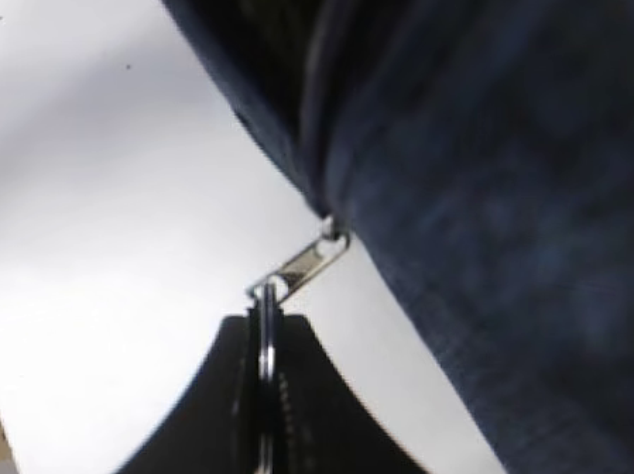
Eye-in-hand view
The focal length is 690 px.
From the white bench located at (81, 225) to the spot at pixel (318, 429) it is 8.9 inches.
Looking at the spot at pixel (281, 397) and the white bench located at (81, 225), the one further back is the white bench located at (81, 225).
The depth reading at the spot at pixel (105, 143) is 11.6 inches.
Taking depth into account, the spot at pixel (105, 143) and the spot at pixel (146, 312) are 3.2 inches apart.
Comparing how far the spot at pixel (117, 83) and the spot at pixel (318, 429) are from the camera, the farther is the spot at pixel (117, 83).
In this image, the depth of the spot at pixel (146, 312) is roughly 10.2 inches.
